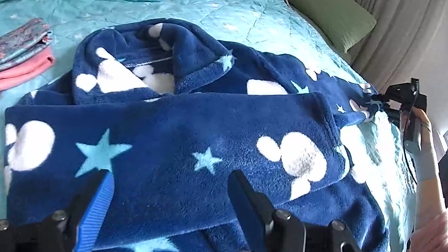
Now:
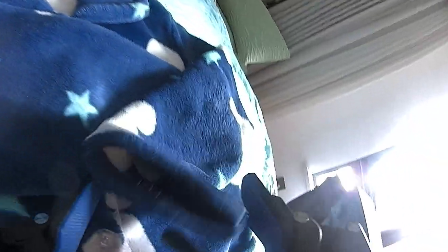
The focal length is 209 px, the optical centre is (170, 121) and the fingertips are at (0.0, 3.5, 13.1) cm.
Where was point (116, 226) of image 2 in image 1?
[250, 246]
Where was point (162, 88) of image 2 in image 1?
[272, 118]
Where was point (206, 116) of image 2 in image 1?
[321, 128]
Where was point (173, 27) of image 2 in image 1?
[261, 60]
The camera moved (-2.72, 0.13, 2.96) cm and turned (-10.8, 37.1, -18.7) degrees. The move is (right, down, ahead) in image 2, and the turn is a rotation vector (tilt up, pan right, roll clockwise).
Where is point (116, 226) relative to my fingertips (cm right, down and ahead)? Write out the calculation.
Match in image 1: (250, 246)
Lens distortion: too large to triangulate
Depth ≈ 13.1 cm
Right of the camera ≈ -3.8 cm
Down from the camera ≈ 7.4 cm
From the fingertips = (right, down, depth) - fingertips = (-3.8, 7.4, 13.1) - (0.0, 3.5, 13.1) = (-3.8, 3.9, 0.0) cm
Between the fingers? no
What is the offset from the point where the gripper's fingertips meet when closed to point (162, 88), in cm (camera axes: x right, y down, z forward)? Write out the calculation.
Match in image 1: (272, 118)
Lens distortion: too large to triangulate
Depth ≈ 18.2 cm
Right of the camera = (x - centre x) · depth / focal length = (162 - 170) · 18.2 / 209 = -0.7 cm
Down from the camera = (y - centre y) · depth / focal length = (88 - 121) · 18.2 / 209 = -2.9 cm
From the fingertips = (right, down, depth) - fingertips = (-0.7, -2.9, 18.2) - (0.0, 3.5, 13.1) = (-0.7, -6.4, 5.1) cm
Between the fingers? no
